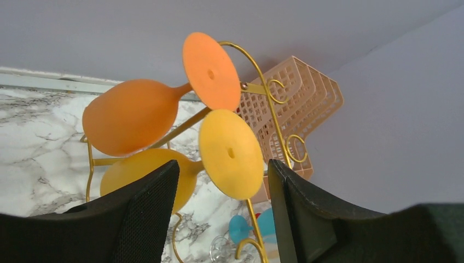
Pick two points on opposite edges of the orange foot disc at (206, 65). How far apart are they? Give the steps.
True size ≈ 7.1 cm
Edges: (191, 33), (229, 110)
Size in the image = √((229 - 191)² + (110 - 33)²) = 86 px
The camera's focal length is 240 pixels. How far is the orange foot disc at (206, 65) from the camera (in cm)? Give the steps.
Depth = focal length · true size / size in the image = 240 · 7.1 / 86 = 19.8 cm
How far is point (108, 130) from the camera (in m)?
0.246
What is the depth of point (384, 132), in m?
0.838
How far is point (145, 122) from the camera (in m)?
0.239
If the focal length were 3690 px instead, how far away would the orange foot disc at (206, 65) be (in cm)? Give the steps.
Depth = focal length · true size / size in the image = 3690 · 7.1 / 86 = 304.6 cm
